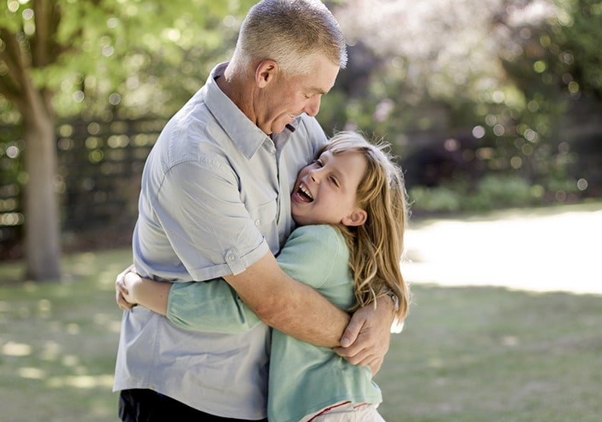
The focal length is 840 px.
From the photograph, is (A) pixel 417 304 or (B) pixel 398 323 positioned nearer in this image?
(B) pixel 398 323

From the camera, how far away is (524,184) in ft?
48.3

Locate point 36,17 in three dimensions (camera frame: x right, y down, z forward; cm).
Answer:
(-264, -193, 839)

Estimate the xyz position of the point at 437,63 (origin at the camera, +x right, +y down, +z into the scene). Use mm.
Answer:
(2442, -2624, 14889)

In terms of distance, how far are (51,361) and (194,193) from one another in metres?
4.23

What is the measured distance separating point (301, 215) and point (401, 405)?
8.22ft

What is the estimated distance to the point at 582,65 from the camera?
16.2m

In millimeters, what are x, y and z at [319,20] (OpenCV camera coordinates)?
(45, -470, 2066)

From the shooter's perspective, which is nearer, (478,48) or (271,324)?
(271,324)

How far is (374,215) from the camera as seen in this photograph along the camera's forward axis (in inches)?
93.2

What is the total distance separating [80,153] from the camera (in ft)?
39.0

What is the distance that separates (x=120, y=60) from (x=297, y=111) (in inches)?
279

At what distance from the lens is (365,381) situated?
225cm

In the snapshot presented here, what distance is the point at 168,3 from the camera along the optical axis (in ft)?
25.1

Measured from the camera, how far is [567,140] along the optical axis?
15.8 meters

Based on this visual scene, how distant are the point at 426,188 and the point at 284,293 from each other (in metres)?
13.0

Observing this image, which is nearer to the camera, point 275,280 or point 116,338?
point 275,280

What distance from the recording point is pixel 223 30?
1691 cm

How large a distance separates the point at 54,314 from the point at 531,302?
402 cm

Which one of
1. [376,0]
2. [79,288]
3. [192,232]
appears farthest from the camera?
[376,0]

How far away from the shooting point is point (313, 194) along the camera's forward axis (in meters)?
2.31

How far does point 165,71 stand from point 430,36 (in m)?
4.76

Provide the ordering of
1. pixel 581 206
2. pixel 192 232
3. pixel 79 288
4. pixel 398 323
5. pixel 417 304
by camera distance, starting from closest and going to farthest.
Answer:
pixel 192 232
pixel 398 323
pixel 417 304
pixel 79 288
pixel 581 206
